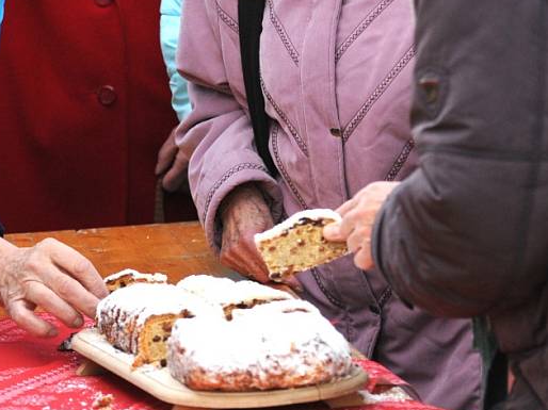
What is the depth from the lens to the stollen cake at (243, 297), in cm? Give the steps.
Opposite edges: (176, 283), (292, 298)
Actual size parallel to the image plane ≈ 18.5 cm
Apparent size = sqrt((292 - 176)^2 + (298 - 283)^2) = 117 px
Focal length ≈ 1380 px
Depth = focal length * actual size / apparent size = 1380 * 18.5 / 117 = 218.2 cm
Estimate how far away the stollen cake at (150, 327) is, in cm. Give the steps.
Opposite edges: (177, 284), (114, 348)
Actual size parallel to the image plane ≈ 14.2 cm
Apparent size = sqrt((177 - 114)^2 + (348 - 284)^2) = 90 px
Depth = focal length * actual size / apparent size = 1380 * 14.2 / 90 = 217.7 cm
